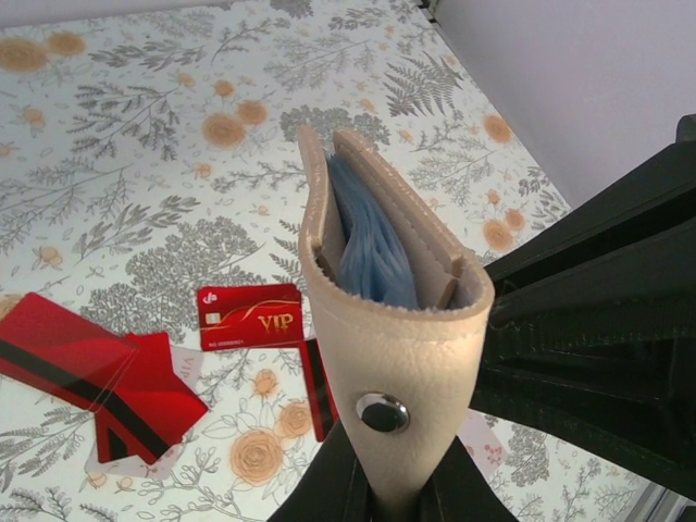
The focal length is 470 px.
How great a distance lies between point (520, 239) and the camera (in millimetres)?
561

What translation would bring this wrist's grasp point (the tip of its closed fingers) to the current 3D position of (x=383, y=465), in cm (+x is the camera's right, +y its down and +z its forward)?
(-0.5, -0.7, -3.3)

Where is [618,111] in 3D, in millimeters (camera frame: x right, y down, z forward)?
(352, -195, 582)

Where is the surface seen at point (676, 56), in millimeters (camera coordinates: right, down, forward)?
(380, -237, 509)

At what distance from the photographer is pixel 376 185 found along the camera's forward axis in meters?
0.083

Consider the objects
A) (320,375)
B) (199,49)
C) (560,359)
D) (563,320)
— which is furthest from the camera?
(199,49)

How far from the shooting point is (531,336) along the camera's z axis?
0.093 m

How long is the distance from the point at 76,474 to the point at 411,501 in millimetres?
341

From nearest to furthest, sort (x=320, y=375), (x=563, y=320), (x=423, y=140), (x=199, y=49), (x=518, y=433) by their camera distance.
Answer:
1. (x=563, y=320)
2. (x=320, y=375)
3. (x=518, y=433)
4. (x=199, y=49)
5. (x=423, y=140)

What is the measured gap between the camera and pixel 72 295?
373 millimetres

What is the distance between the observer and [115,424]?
345mm

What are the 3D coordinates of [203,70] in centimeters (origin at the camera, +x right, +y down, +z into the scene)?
(-14.9, -19.9, 50.3)

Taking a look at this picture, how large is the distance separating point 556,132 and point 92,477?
0.667m

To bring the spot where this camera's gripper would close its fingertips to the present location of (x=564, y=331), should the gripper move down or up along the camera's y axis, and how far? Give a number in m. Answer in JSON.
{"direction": "up", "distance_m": 0.020}

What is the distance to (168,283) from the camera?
401mm

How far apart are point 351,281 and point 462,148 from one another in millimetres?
562

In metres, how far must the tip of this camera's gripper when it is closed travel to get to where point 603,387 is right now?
0.053

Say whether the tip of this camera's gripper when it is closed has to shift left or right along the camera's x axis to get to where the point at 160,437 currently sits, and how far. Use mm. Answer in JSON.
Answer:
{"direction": "left", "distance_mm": 144}

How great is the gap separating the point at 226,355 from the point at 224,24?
0.374 m

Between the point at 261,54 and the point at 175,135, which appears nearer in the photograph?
the point at 175,135

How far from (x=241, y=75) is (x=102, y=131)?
0.513 ft

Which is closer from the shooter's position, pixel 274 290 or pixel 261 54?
pixel 274 290

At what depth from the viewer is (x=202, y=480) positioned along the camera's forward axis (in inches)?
13.82

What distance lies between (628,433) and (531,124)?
2.190 ft

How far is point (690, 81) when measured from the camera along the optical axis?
50.7 cm

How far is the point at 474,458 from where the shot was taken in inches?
16.82

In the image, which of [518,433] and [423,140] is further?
[423,140]
